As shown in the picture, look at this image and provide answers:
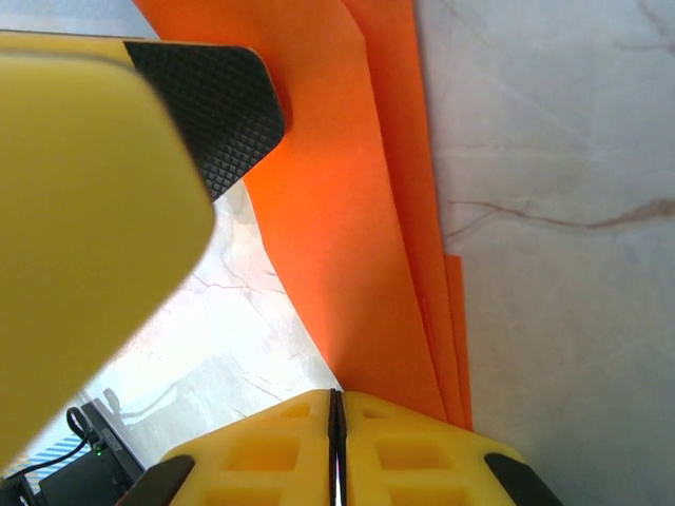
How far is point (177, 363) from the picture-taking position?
0.584 feet

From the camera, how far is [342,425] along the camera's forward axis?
77 millimetres

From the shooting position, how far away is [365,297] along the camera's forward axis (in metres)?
0.07

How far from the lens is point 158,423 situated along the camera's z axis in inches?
9.63

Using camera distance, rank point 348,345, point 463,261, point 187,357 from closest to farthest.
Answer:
1. point 463,261
2. point 348,345
3. point 187,357

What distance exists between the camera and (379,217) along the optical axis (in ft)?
0.22

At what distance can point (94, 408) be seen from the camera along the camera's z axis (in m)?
0.45

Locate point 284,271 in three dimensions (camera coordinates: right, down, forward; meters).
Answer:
(-0.011, 0.004, 0.091)

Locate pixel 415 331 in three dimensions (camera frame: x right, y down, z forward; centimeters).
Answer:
(1.4, 1.3, 6.9)

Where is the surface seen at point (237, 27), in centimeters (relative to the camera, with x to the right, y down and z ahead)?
(-1.7, -4.0, 7.3)

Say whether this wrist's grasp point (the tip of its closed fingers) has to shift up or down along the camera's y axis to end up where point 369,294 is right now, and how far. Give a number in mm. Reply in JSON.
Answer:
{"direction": "up", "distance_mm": 28}

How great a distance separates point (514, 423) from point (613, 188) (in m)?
0.04

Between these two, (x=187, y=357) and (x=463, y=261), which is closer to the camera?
(x=463, y=261)

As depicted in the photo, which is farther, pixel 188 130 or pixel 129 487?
pixel 129 487

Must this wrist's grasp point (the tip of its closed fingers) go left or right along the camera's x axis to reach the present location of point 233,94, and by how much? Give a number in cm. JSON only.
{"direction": "left", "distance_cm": 1.8}

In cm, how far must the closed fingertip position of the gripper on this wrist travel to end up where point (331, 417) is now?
1.7

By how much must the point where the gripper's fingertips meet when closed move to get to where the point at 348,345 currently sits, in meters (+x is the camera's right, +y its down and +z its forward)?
(0.002, -0.017, -0.010)

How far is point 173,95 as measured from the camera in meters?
0.07

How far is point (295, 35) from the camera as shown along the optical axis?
0.212 ft

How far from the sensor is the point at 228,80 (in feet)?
0.22

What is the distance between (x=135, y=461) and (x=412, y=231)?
412 mm

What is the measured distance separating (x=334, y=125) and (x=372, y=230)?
18 millimetres

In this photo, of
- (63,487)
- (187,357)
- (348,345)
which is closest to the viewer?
(348,345)

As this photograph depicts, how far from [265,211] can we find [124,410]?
0.988 feet

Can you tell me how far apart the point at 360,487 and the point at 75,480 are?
435mm

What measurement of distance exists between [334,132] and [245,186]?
3.0cm
